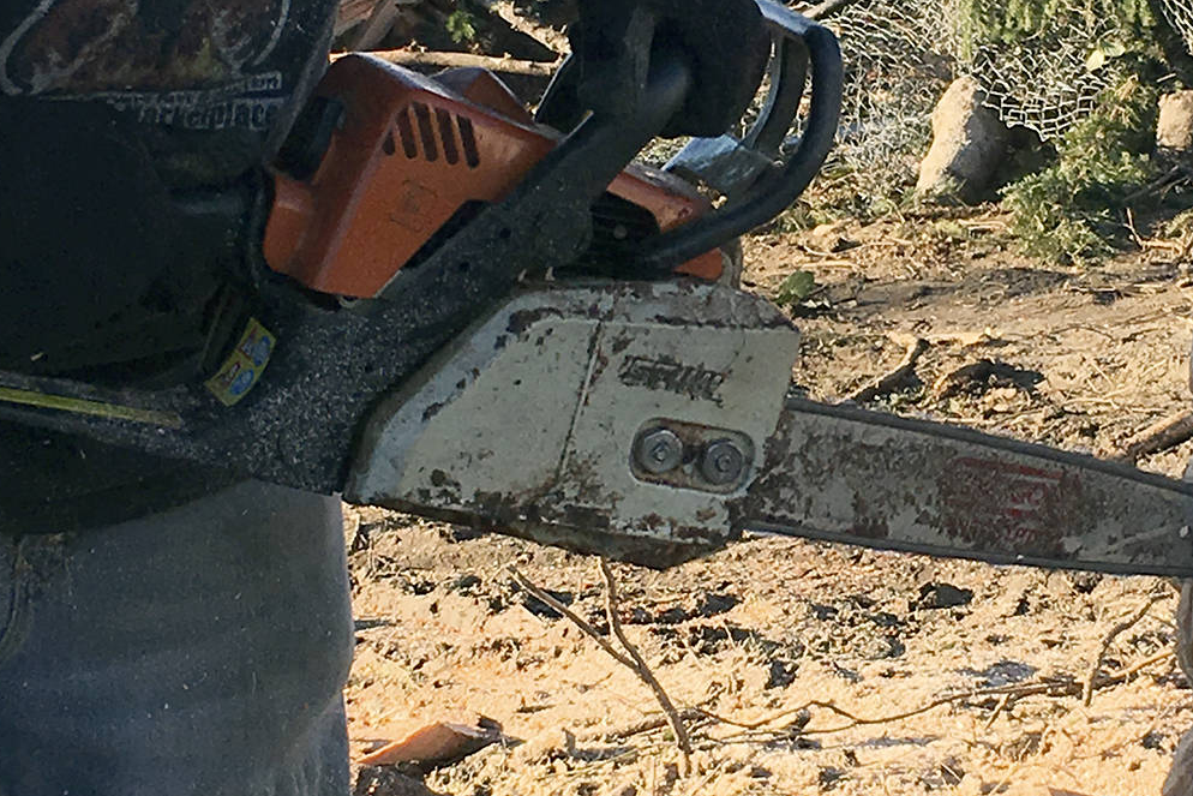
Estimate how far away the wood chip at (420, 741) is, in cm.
394.1
